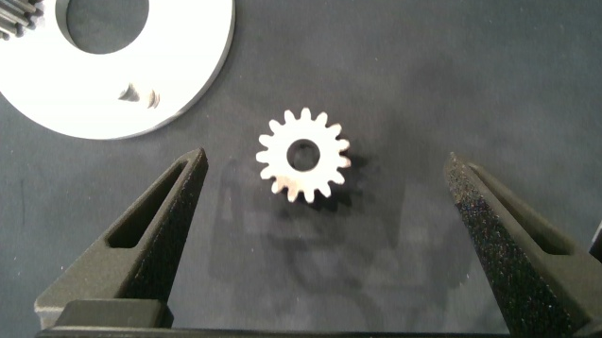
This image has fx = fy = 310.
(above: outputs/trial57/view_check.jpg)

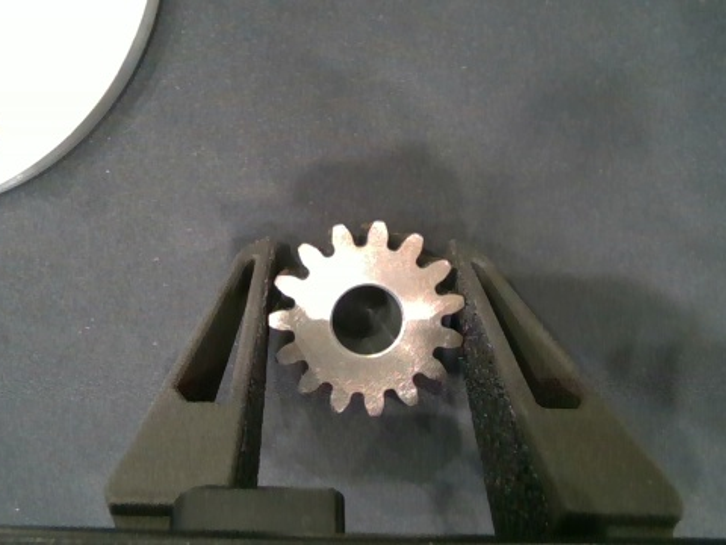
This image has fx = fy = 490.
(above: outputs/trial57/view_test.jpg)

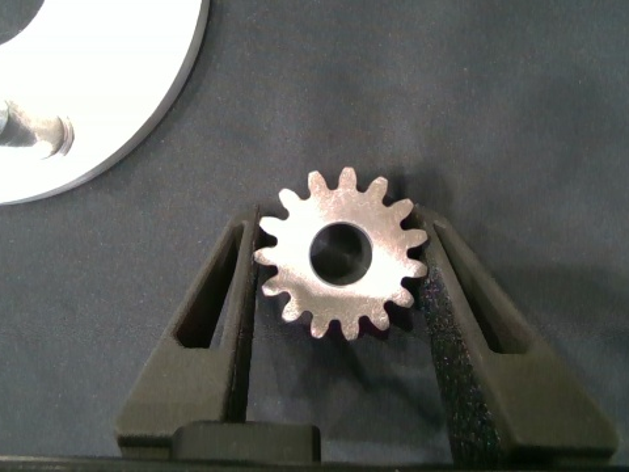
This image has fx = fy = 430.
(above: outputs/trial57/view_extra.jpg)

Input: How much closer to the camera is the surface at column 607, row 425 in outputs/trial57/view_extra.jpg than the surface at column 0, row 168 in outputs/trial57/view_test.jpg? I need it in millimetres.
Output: 44 mm
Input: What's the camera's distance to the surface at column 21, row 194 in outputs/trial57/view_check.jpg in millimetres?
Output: 166 mm
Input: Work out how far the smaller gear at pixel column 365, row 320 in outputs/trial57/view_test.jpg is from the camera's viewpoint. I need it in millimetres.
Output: 127 mm
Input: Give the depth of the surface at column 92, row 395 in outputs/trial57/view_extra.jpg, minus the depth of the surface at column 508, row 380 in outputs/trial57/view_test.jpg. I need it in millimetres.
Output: 45 mm
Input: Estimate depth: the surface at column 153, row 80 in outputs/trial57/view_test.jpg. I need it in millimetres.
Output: 120 mm
